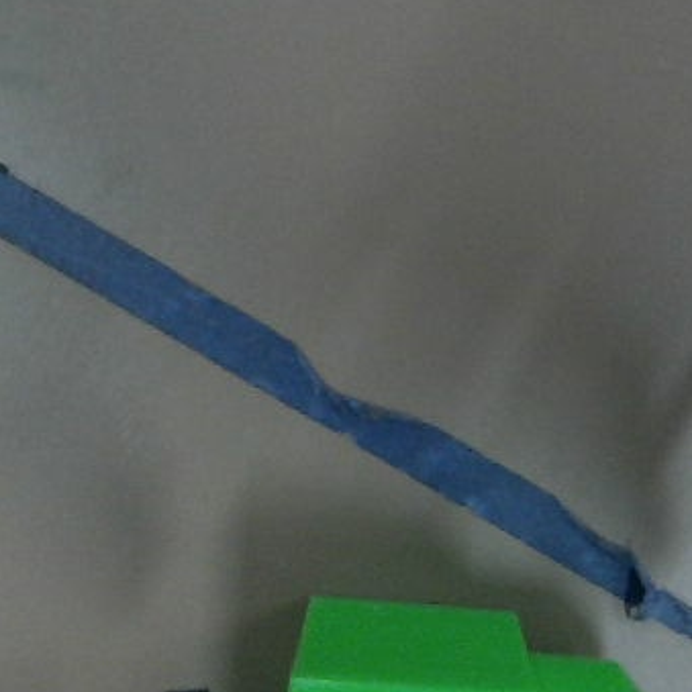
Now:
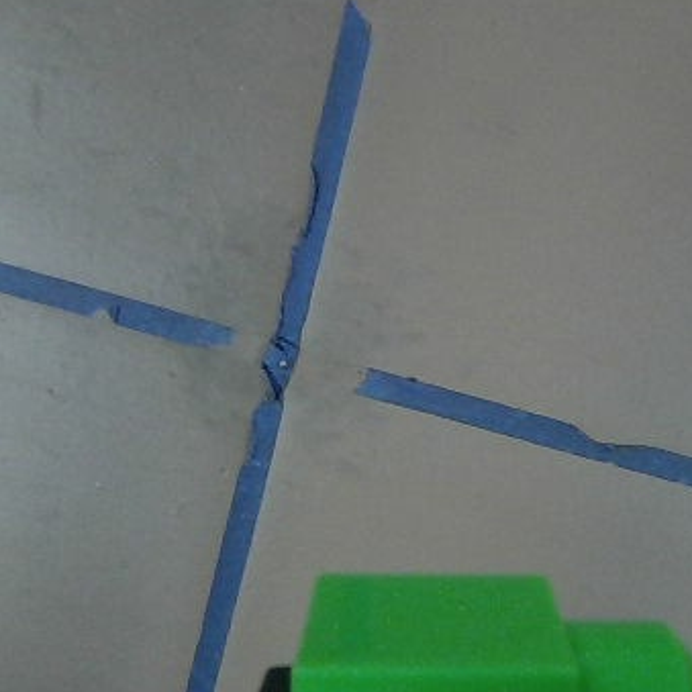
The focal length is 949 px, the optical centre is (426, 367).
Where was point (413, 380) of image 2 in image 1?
[1, 171]
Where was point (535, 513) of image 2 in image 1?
[183, 500]
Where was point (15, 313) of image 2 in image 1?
out of view
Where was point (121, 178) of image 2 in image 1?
out of view
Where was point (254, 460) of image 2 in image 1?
out of view
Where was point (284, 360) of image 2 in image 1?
out of view
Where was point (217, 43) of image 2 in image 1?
out of view
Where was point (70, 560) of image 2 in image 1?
out of view
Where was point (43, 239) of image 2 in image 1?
out of view
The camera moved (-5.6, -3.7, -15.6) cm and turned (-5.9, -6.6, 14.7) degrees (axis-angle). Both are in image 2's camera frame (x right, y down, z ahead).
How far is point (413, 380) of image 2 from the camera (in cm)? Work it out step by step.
In image 1: (1, 171)
Lens distortion: small
With the camera's turn undone = (1, 171) rotated by (5.9, 6.6, -14.7) degrees = (72, 178)
Shift in x = 72 - 413 = -341 px
Pixels from centre = 72 - 426 = -354 px
Depth = (focal length · move right - pixels from centre · move ahead) / shift = (949 · (-5.6) - (-354) · (-15.6)) / (-341) = (-5314.4 - 5522.4) / (-341) = -10836.8 / (-341) = 31.8 cm
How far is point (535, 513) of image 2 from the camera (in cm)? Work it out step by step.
In image 1: (183, 500)
Lens distortion: small
With the camera's turn undone = (183, 500) rotated by (5.9, 6.6, -14.7) degrees = (325, 442)
Shift in x = 325 - 535 = -210 px
Pixels from centre = 325 - 426 = -101 px
Depth = (focal length · move right - pixels from centre · move ahead) / shift = (949 · (-5.6) - (-101) · (-15.6)) / (-210) = (-5314.4 - 1575.6) / (-210) = -6890 / (-210) = 32.8 cm
